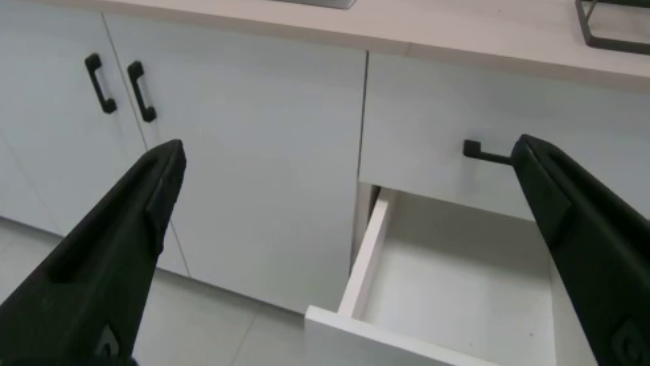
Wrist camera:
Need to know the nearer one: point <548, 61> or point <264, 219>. point <548, 61>
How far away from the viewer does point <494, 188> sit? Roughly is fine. 58 cm
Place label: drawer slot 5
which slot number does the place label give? The label gives slot 5.
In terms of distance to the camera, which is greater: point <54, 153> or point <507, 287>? point <54, 153>
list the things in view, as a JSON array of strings ["white cabinet doors", "black handles", "open white drawer", "closed white drawer", "light countertop", "black metal frame", "tiled floor", "dark gripper fingers"]
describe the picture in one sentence A gripper with two dark fingers is in front of white kitchen-style cabinets with black handles, and a lower drawer is pulled open and looks empty.
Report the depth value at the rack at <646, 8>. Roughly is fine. 55 cm
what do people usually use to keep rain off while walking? An umbrella
